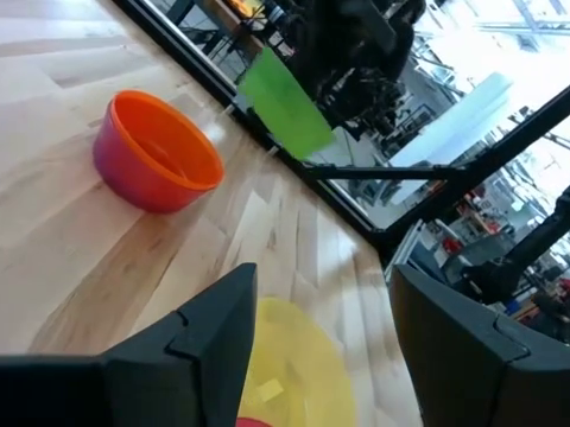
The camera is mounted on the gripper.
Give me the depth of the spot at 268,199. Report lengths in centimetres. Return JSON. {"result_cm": 57.6}
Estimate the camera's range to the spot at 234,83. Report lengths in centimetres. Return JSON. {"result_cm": 78.6}
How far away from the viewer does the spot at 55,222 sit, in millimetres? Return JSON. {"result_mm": 266}
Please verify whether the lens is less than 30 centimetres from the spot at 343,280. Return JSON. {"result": false}
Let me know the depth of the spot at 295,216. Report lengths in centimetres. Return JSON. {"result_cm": 60.8}
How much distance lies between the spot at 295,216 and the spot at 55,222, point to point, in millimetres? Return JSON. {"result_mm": 384}
